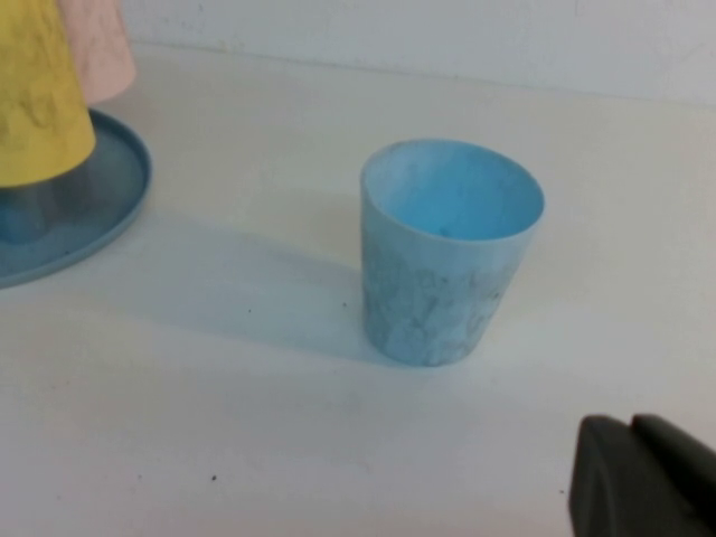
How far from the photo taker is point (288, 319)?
340mm

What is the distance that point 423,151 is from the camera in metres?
0.309

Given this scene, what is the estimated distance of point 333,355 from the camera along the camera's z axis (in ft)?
1.069

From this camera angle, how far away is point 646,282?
38.7 centimetres

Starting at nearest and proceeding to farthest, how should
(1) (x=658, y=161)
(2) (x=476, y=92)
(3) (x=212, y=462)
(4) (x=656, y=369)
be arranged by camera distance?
1. (3) (x=212, y=462)
2. (4) (x=656, y=369)
3. (1) (x=658, y=161)
4. (2) (x=476, y=92)

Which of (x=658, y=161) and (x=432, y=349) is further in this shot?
(x=658, y=161)

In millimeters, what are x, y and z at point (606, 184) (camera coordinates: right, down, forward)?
(169, -67, 459)

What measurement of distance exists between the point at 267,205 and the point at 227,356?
0.122 m

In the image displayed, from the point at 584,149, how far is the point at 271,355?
11.62 inches

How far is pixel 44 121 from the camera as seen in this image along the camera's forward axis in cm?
29.6

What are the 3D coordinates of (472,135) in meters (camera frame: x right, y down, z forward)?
(0.084, -0.107, 0.492)

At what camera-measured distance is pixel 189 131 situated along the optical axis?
46.0cm

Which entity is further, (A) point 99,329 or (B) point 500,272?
(A) point 99,329

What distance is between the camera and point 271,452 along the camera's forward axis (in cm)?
28.3

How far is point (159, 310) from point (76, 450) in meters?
0.083

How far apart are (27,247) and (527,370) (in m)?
0.262

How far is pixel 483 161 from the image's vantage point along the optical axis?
30.9 cm

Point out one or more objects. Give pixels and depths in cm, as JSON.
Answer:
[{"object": "light blue cup", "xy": [450, 252], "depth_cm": 26.0}]
